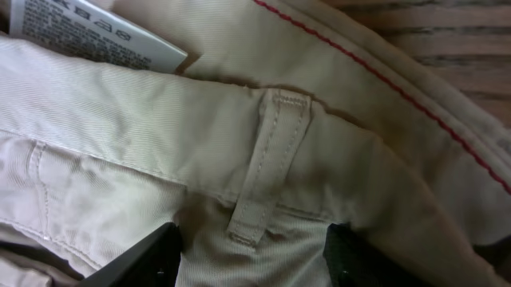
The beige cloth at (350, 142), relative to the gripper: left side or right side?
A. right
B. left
A.
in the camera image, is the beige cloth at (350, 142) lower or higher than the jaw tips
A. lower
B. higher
B.
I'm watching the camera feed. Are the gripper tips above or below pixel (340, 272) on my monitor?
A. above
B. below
A.
